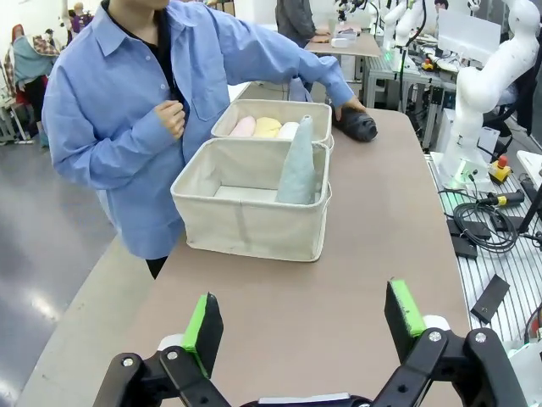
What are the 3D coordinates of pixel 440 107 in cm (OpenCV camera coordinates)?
(147.4, -86.5, 227.4)

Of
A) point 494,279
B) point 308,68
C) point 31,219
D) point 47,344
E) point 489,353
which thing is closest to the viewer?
point 489,353

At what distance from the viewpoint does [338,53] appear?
204.5 centimetres

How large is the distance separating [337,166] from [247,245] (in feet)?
1.231

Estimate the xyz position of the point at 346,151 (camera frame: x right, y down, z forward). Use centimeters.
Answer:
(22.7, -16.6, 88.1)

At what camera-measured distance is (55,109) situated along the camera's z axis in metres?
0.485

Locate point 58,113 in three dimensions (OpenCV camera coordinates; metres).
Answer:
(-0.421, -0.188, 0.490)

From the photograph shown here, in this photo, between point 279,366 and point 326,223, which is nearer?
point 279,366

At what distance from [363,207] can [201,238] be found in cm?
37.3

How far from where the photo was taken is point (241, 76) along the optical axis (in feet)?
2.717

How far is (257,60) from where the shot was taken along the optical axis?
31.46 inches

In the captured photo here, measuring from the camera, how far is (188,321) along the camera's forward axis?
0.495 metres

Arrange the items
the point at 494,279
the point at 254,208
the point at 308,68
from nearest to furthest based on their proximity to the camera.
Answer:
1. the point at 254,208
2. the point at 494,279
3. the point at 308,68

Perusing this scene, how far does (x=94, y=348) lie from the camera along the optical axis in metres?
1.305

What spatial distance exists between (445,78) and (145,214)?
2.452 m

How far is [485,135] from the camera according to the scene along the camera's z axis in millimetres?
1860

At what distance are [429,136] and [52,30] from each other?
15.442 feet

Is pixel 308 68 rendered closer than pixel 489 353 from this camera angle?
No

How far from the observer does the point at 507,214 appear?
2.708 ft

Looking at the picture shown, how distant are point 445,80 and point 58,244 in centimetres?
327.8

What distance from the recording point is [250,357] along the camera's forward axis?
0.445m

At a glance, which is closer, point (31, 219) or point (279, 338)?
point (279, 338)

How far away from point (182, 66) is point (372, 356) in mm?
682
